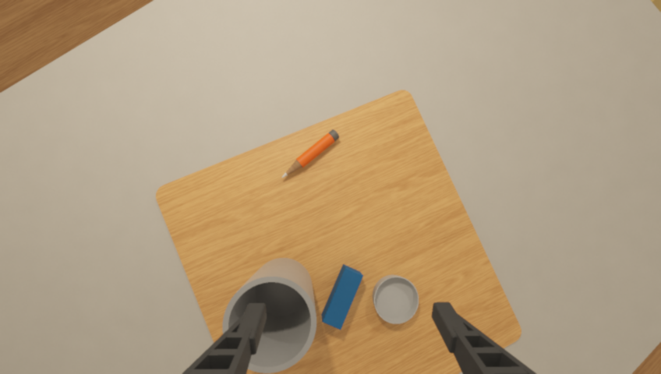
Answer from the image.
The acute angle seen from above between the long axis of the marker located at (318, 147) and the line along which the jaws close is 41 degrees.
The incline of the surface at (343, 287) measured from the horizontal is 0 degrees.
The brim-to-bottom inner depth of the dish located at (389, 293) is 1.2 centimetres.
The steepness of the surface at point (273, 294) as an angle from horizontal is 0 degrees.
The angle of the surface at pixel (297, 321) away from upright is 1 degree.
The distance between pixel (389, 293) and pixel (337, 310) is 7.2 centimetres.
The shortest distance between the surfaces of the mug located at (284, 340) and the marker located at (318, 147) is 10.1 centimetres.
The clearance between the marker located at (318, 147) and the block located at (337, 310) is 13.4 centimetres.
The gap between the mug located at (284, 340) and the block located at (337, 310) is 2.0 centimetres.
